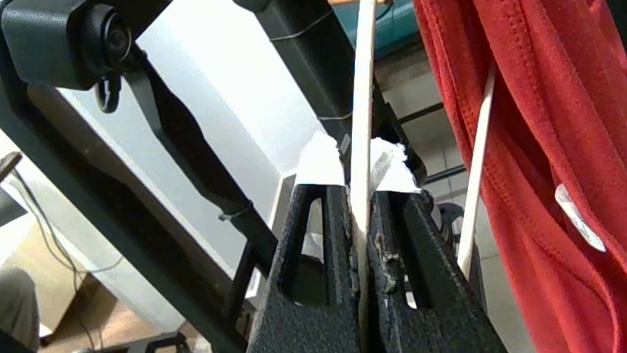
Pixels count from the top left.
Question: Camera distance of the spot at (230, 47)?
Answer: 1.59 m

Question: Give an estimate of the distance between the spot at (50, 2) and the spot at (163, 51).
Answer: 1.40 m

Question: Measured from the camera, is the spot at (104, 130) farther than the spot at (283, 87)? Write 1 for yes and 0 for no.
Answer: 0

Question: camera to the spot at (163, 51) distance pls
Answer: 1.47 m

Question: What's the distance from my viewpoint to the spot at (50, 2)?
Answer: 0.16 m

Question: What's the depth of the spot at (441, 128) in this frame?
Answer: 1.71 m

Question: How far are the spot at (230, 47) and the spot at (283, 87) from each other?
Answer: 0.22 m

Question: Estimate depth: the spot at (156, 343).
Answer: 1.55 m

